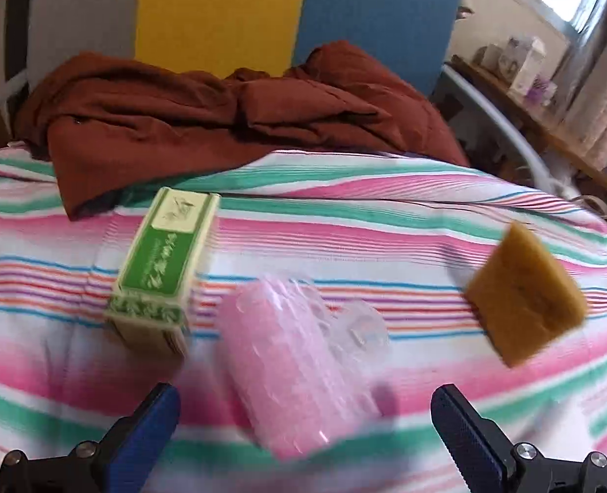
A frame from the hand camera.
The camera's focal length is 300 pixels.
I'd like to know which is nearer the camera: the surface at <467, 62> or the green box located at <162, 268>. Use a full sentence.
When the surface at <467, 62> and the green box located at <162, 268> are compared by distance to the camera, the closer is the green box located at <162, 268>.

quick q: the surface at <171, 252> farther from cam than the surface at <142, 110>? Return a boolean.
false

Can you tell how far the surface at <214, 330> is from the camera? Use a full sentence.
The camera is separated from the surface at <214, 330> by 12.5 cm.

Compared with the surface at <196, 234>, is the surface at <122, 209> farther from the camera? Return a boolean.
true

